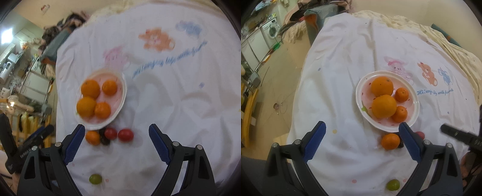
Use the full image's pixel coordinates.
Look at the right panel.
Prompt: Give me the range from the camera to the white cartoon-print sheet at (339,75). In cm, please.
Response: Seen from the camera, the white cartoon-print sheet at (339,75) lies at a depth of 26.9 cm.

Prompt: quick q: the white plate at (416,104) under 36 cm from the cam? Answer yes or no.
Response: Yes.

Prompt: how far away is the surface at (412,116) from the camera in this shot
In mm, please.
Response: The camera is separated from the surface at (412,116) by 235 mm.

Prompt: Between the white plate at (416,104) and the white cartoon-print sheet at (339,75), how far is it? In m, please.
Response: Between the white cartoon-print sheet at (339,75) and the white plate at (416,104), the distance is 0.255 m.

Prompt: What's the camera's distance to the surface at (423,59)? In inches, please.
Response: The z-distance from the camera to the surface at (423,59) is 15.5 in.

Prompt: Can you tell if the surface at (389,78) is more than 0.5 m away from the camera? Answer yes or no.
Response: No.

